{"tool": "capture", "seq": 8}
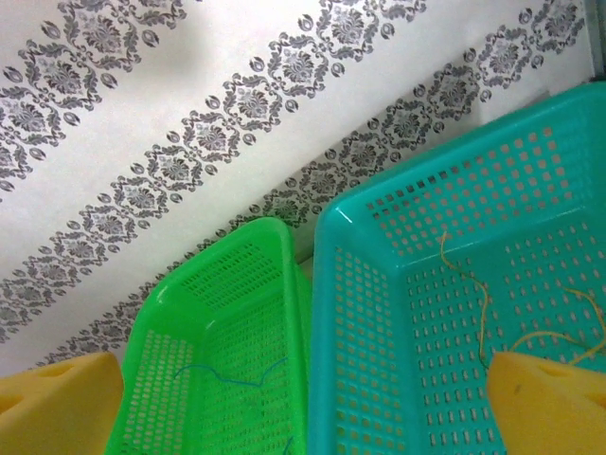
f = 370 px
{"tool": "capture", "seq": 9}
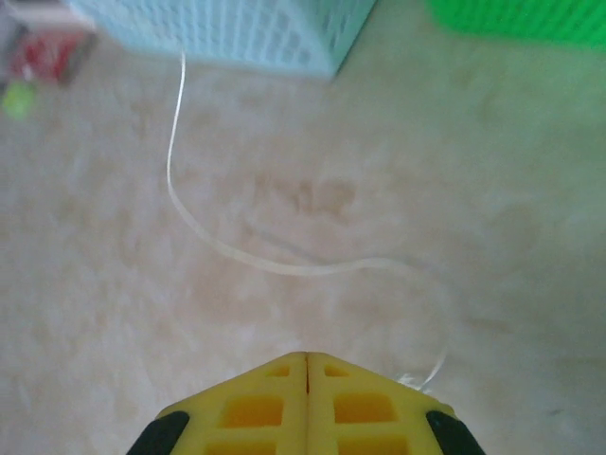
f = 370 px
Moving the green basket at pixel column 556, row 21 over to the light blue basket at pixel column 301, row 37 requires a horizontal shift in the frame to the left.
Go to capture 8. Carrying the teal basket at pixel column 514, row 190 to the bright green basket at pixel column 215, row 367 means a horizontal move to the left in the frame.
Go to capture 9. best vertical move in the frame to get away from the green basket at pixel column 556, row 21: down
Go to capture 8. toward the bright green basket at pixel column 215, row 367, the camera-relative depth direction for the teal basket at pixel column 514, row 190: farther
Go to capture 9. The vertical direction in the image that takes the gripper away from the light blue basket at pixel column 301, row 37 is down.
